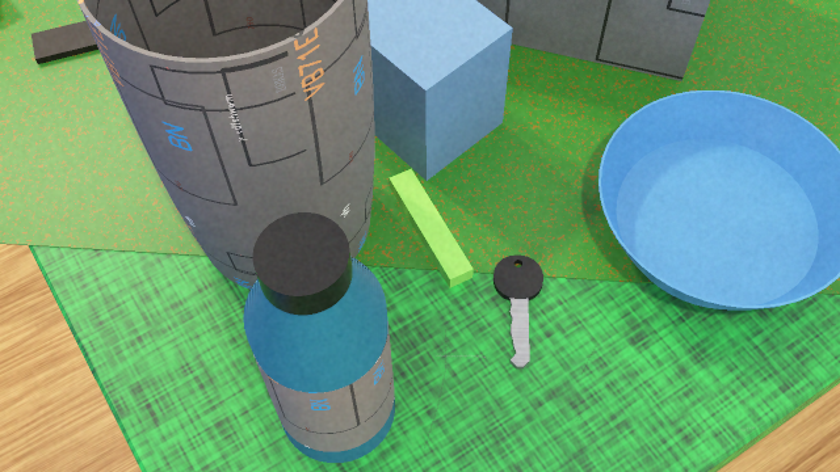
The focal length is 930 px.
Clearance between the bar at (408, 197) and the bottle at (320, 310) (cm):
5.1 cm
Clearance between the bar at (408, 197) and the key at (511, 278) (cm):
1.0 cm
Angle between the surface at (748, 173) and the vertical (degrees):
90 degrees
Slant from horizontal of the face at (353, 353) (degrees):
66 degrees
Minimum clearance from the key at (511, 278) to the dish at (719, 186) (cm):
3.7 cm
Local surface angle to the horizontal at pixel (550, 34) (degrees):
90 degrees
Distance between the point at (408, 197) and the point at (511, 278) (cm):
6.3 cm
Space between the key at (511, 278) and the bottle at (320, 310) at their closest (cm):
5.3 cm
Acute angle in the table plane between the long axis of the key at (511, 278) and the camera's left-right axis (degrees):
83 degrees
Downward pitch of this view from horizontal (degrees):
59 degrees
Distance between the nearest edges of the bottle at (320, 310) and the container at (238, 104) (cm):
2.8 cm
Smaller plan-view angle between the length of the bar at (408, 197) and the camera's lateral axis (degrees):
63 degrees
